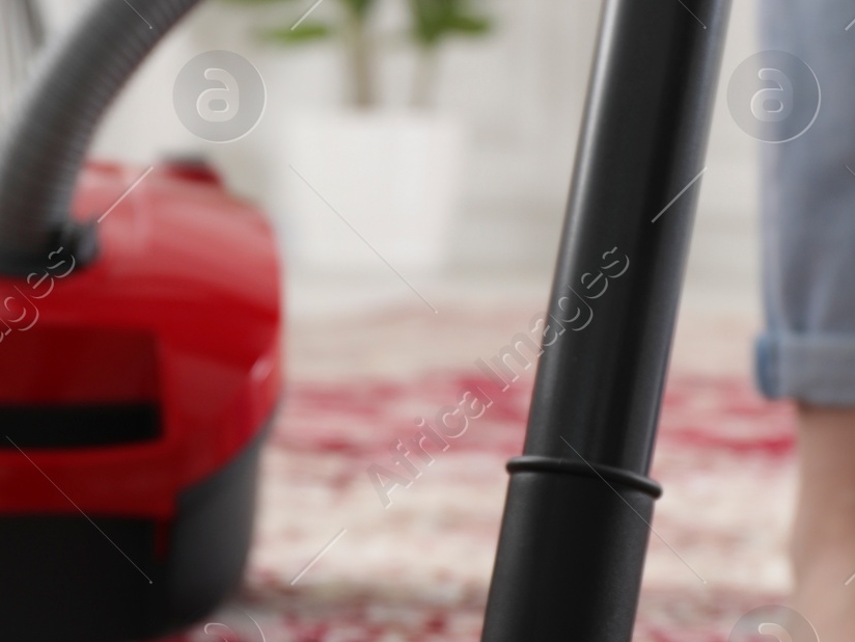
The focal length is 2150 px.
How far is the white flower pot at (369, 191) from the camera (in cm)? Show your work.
Endpoints: (275, 189), (458, 189)
Real span ≈ 30.4 cm
Span in the image = 458 − 275 = 183 px
Depth = focal length × real span ÷ span in the image = 2150 × 30.4 ÷ 183 = 357.2 cm
